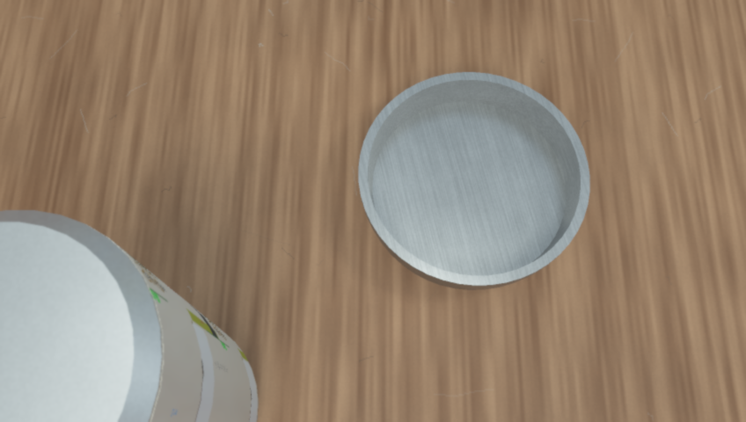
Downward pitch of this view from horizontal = 70°
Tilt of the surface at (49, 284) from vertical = 90°
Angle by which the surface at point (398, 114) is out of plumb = 6°
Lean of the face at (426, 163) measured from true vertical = 90°
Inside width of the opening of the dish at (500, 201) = 0.08 m
